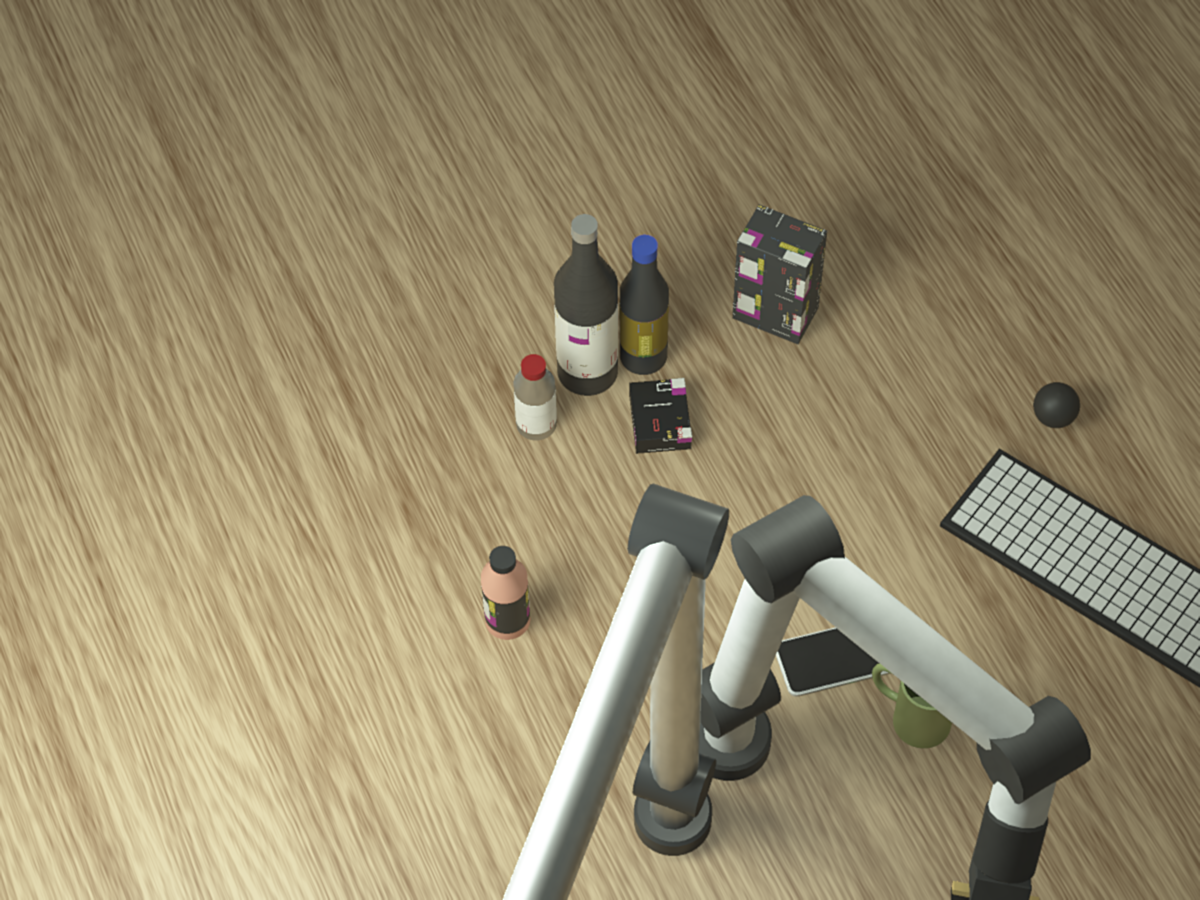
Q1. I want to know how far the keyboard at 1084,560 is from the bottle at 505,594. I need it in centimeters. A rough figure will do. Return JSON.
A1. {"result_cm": 69}

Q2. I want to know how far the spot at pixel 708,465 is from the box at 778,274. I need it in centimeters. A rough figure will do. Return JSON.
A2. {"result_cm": 25}

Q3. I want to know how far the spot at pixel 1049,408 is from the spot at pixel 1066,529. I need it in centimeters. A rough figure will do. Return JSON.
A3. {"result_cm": 15}

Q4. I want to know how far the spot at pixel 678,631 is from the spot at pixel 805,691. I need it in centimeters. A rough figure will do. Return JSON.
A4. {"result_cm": 57}

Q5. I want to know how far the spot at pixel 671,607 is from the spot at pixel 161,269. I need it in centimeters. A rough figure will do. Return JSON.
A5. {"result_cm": 126}

